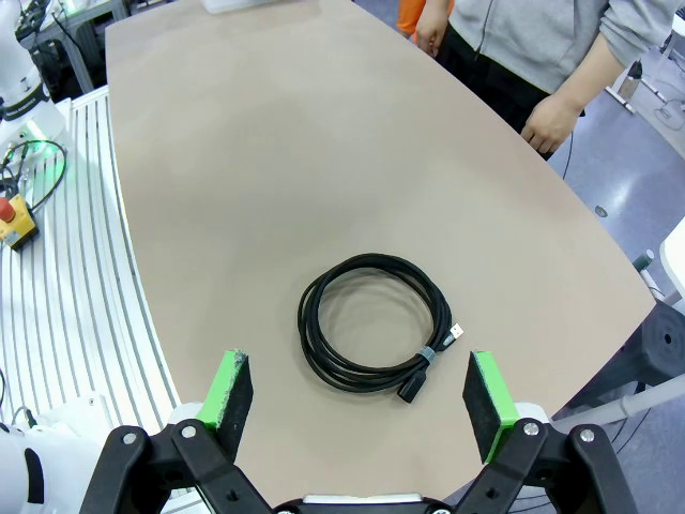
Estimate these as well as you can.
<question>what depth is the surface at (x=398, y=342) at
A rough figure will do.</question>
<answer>39 cm</answer>
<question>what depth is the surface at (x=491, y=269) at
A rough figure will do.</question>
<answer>44 cm</answer>
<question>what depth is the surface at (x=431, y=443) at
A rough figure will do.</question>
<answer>34 cm</answer>
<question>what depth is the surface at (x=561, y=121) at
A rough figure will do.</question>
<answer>63 cm</answer>
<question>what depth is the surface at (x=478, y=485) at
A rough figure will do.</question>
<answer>7 cm</answer>
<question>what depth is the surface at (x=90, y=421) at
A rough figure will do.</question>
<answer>43 cm</answer>
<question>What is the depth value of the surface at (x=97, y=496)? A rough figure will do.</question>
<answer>6 cm</answer>
